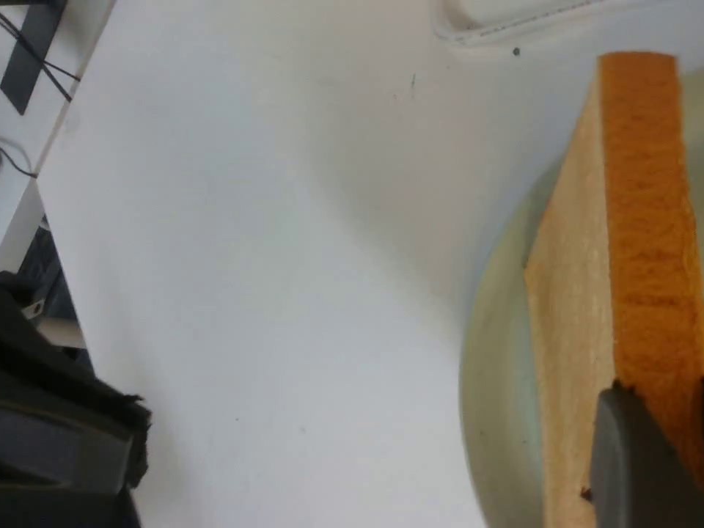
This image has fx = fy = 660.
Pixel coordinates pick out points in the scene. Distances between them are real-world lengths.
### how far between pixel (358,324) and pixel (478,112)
12 centimetres

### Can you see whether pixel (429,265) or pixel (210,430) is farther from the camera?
Pixel (210,430)

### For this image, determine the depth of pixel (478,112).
30 centimetres

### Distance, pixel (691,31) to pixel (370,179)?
17 centimetres

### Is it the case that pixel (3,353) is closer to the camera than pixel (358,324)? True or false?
True

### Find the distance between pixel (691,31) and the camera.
24 centimetres

